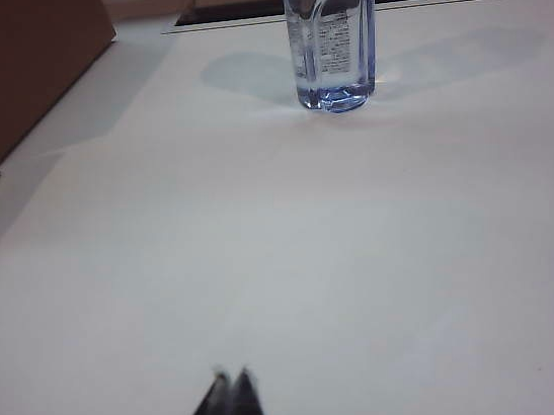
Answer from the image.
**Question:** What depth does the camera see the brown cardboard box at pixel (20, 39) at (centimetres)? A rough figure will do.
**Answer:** The camera is 39 cm from the brown cardboard box at pixel (20, 39).

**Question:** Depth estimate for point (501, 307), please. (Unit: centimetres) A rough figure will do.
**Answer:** Maybe 21 cm.

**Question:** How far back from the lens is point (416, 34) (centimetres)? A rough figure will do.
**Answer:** About 43 cm.

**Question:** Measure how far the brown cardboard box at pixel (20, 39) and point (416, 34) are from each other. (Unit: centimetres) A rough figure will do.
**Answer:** Approximately 35 cm.

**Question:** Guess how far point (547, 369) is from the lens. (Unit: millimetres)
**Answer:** Depth: 190 mm.

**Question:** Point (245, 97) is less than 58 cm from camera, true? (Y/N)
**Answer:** Y

